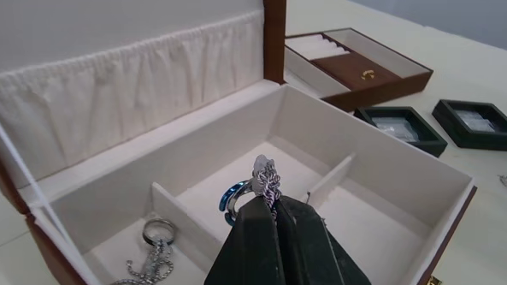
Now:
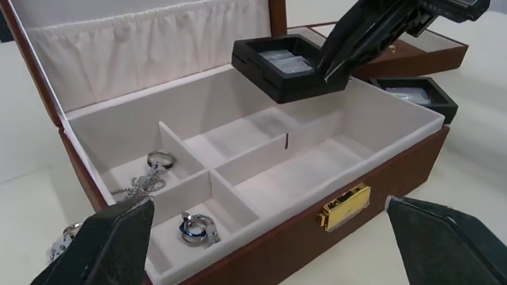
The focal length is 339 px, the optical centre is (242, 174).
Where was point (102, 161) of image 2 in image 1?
[81, 243]
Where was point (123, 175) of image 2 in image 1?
[113, 258]
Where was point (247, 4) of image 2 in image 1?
[244, 30]
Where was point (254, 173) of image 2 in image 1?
hidden
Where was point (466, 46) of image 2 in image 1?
[431, 71]
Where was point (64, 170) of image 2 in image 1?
[22, 253]
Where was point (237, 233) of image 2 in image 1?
out of view
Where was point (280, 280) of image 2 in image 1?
out of view
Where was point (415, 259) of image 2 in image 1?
on the gripper
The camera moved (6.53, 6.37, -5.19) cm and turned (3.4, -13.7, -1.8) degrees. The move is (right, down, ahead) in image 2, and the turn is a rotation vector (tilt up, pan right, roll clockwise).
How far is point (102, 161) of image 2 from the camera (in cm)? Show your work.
Match in image 1: (81, 243)
Lens distortion: small
Without the rotation = (81, 243) rotated by (-3.4, 13.7, 1.8) degrees = (168, 254)
Disparity in y = 254 - 161 = 93 px
Pixels from centre = 254 - 174 = 80 px
Depth = (focal length × move down - pixels from centre × move ahead) / disparity = (339 × 6.37 - 80 × (-5.19)) / 93 = (2159.43 - (-415.2)) / 93 = 2574.63 / 93 = 27.7 cm
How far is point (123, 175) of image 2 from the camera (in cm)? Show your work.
Match in image 1: (113, 258)
Lens distortion: small
Without the rotation = (113, 258) rotated by (-3.4, 13.7, 1.8) degrees = (196, 271)
Disparity in y = 271 - 175 = 96 px
Pixels from centre = 271 - 174 = 97 px
Depth = (focal length × move down - pixels from centre × move ahead) / disparity = (339 × 6.37 - 97 × (-5.19)) / 96 = (2159.43 - (-503.43)) / 96 = 2662.86 / 96 = 27.7 cm
